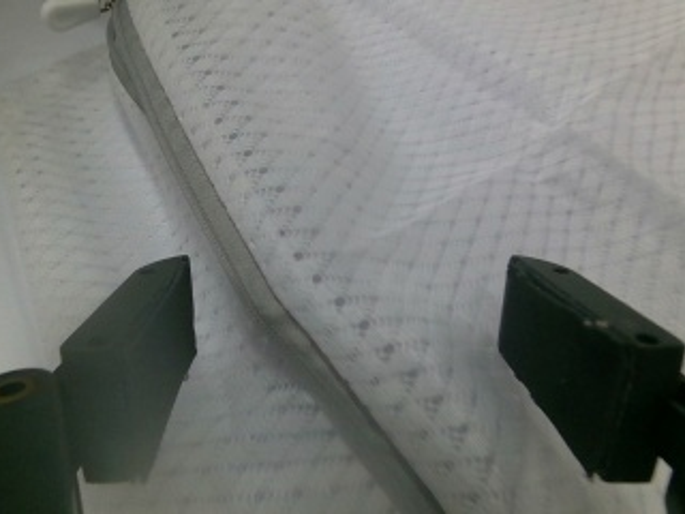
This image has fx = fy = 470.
**Quick one: the surface at (33, 142) nearer the lens than the surface at (5, 339)?
A. No
B. Yes**
A. No

**How far is the surface at (379, 178) away from the surface at (480, 234)?
A. 12.2 cm
B. 3.5 cm
C. 8.0 cm
D. 5.3 cm**
B. 3.5 cm

**The surface at (379, 178) is how far from the camera?
A. 27.5 cm
B. 14.7 cm**
B. 14.7 cm

**Based on this photo, what's the distance between the surface at (322, 251) and the surface at (5, 339)?
A. 9.6 cm
B. 5.8 cm
C. 26.5 cm
D. 15.9 cm**
A. 9.6 cm

**i need the depth for the surface at (1, 352)
A. 12.6 cm
B. 8.4 cm**
A. 12.6 cm

**What's the distance to the surface at (679, 283) from the camera position?
A. 42.1 cm
B. 23.6 cm
C. 13.2 cm**
C. 13.2 cm

